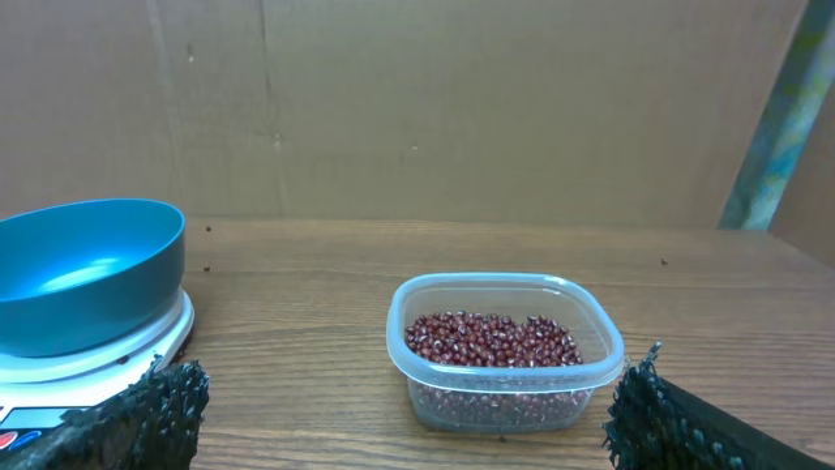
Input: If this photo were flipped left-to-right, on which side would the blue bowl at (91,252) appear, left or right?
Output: right
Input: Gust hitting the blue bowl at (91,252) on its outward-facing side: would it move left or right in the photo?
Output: right
